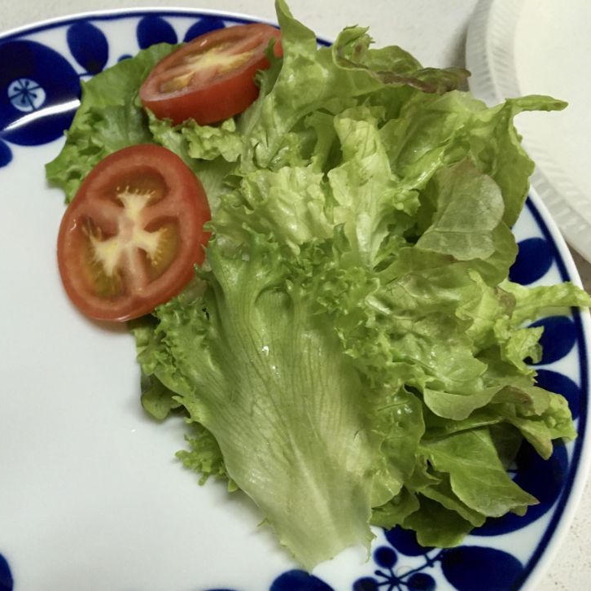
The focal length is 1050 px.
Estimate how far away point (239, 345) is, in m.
0.31
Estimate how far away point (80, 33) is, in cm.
39.3
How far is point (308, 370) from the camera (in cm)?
29.9
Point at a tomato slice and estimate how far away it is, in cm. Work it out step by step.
Position in the image: (133, 234)
Edges: (92, 317), (172, 152)
Size in the image = √((172 - 92)² + (317 - 152)²) = 183 px
True size ≈ 6.1 cm
Distance from the camera = focal length · true size / size in the image = 1050 · 6.1 / 183 = 35.0 cm
